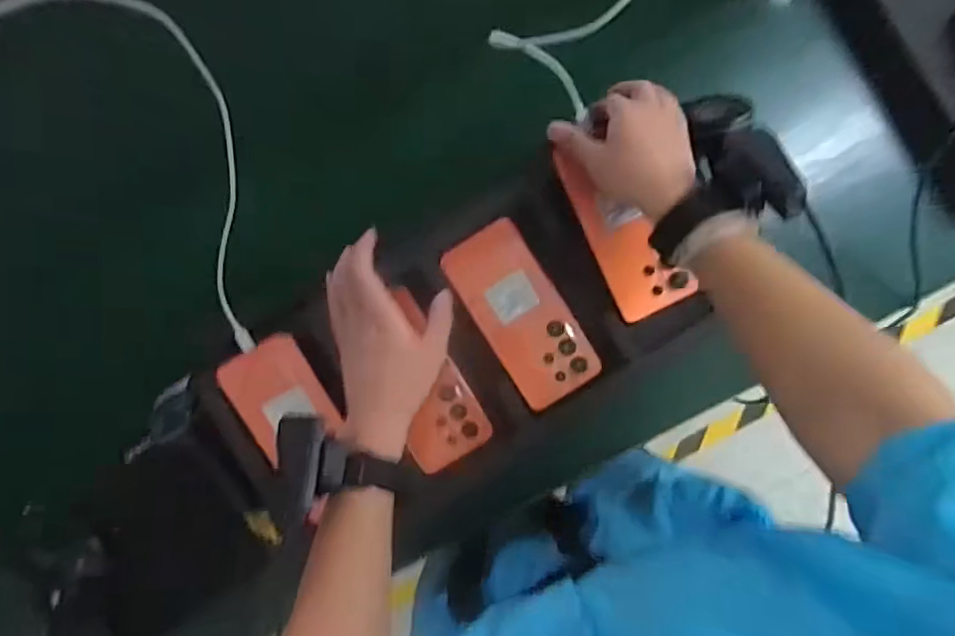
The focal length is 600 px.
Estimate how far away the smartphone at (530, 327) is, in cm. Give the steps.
Edges: (469, 237), (571, 395)
True span across the view ≈ 17.4 cm
Apparent span = sqrt((571 - 469)^2 + (395 - 237)^2) = 188 px
Distance from the camera = focal length * true span / apparent span = 600 * 17.4 / 188 = 55.5 cm
